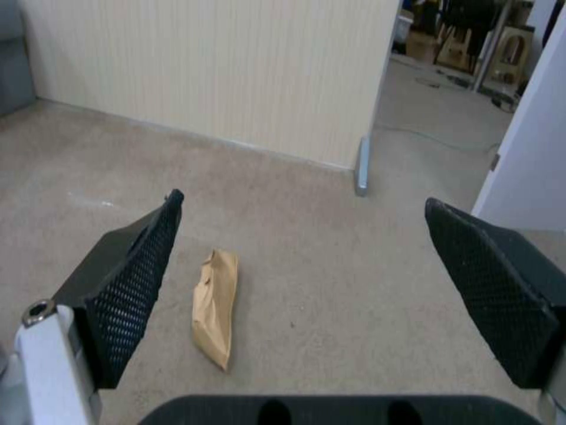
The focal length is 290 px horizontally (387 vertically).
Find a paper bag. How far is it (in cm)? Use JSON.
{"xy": [215, 304], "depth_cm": 52.7}
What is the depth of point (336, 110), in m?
1.029
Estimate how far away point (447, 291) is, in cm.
73.5
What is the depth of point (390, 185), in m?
1.097
